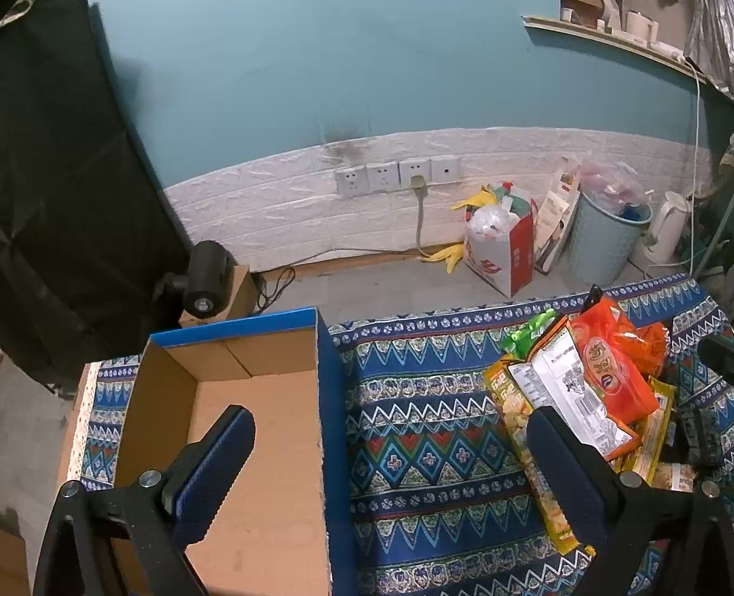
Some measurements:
quick q: the red-and-white bag at (499, 249) under 140 centimeters from the cam? Reply YES or NO. YES
How long would a straight line from the blue bin at (607, 239) to the white kettle at (665, 233) be? (in centimetres) approximately 36.8 centimeters
How far from the camera would you say the blue bin at (607, 239) is? (in centimetres) approximately 73.3 centimeters
Could you estimate how far the white kettle at (665, 233) is from the camera? (in centimetres) approximately 78.5 centimeters
Find the distance between the empty blue cardboard box at (271, 480) and the camera. (in centimetres) approximately 31.8 centimeters
Need to know the nearer one: the point at (617, 108) or the blue patterned cloth at (422, 434). the blue patterned cloth at (422, 434)
